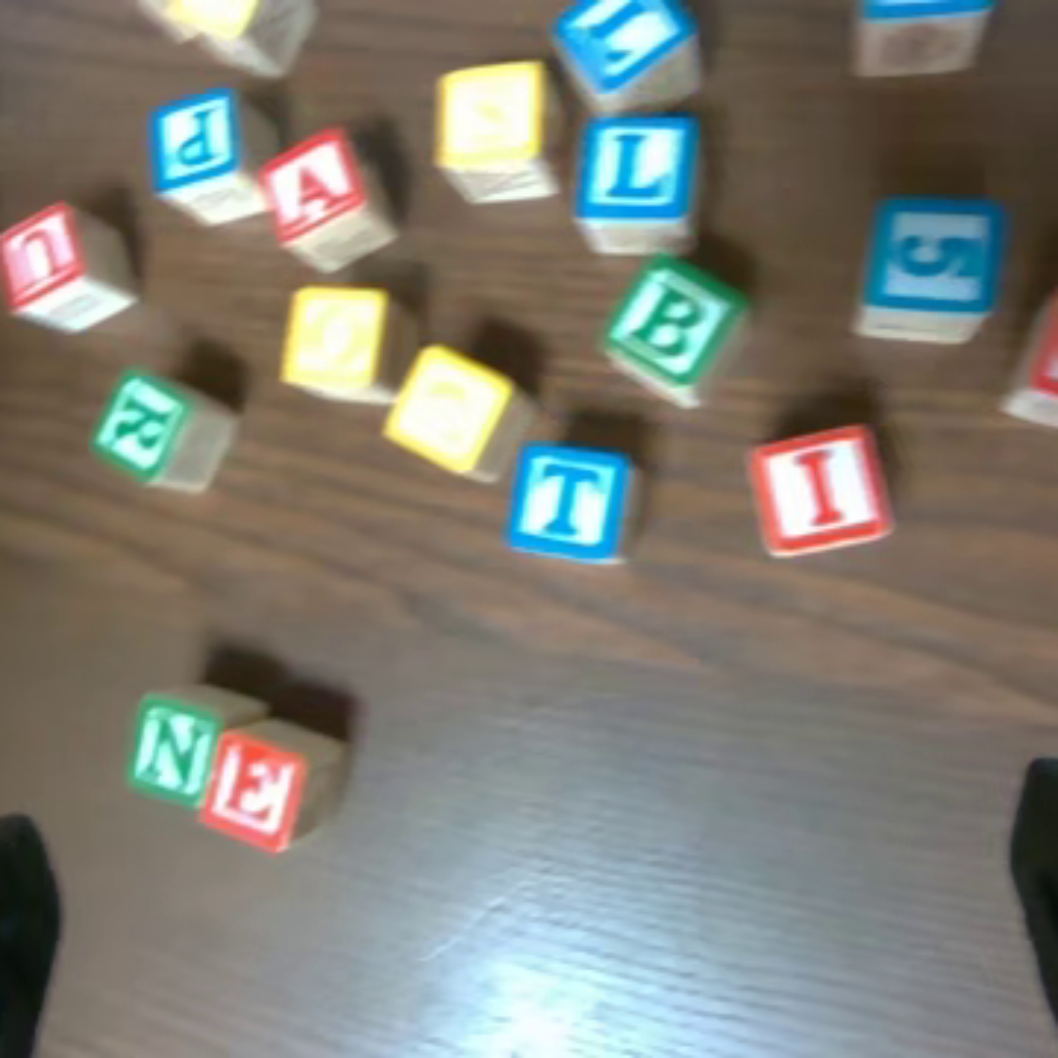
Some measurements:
narrower than 6 cm, the red-faced cube at <821, 489>? Reply YES or NO.

YES.

The green-faced cube at <677, 324> width in cm? Tell me briefly.

Approximately 3.3 cm.

Give the 3D distance separating the red-faced cube at <821, 489> and the green-faced cube at <677, 324>. In cm, please. Tell me briefly.

About 6.0 cm apart.

